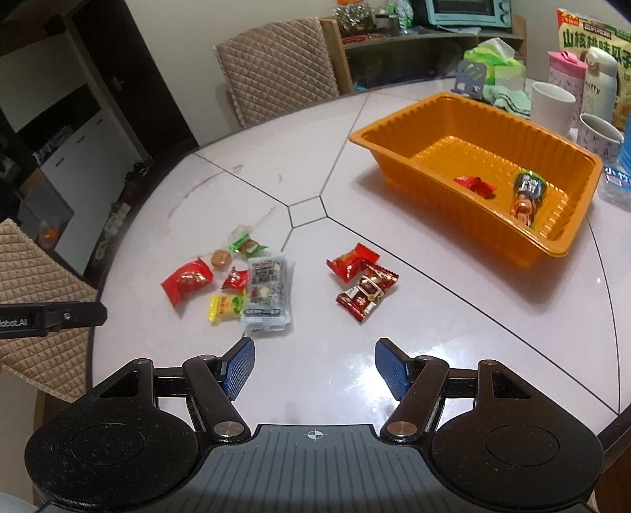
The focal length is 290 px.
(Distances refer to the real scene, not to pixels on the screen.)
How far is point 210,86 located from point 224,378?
1.503 m

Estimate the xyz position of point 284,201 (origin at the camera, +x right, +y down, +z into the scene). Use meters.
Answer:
(-0.042, -0.099, 0.401)

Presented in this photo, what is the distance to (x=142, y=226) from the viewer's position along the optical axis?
1.598 feet

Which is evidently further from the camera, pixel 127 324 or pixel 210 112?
pixel 210 112

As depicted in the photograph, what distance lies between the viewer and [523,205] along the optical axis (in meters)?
0.253

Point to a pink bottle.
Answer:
(566, 66)

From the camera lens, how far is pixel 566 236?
17.8 cm

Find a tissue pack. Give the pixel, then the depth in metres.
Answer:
[494,59], 0.418 metres

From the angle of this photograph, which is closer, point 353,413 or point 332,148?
point 353,413

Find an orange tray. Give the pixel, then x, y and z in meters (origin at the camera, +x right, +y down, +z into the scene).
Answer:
(394, 136), at (0.107, -0.183, 0.356)

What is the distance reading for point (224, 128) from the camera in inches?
53.60

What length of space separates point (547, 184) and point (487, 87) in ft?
1.004

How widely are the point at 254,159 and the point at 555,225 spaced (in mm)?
486

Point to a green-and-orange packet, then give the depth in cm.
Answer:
(527, 193), 26.1 cm

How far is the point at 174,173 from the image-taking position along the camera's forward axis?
1.917ft

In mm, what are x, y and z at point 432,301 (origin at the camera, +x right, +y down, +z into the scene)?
(109, 26, 257)

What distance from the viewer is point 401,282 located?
27.9 centimetres

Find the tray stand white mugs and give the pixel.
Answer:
[552,105]

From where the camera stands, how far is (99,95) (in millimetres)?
1947

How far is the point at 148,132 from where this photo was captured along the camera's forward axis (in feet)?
8.113

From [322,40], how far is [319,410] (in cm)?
122.3

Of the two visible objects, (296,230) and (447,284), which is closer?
(447,284)

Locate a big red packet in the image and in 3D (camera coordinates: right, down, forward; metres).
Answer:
(186,281), at (-0.149, 0.010, 0.319)
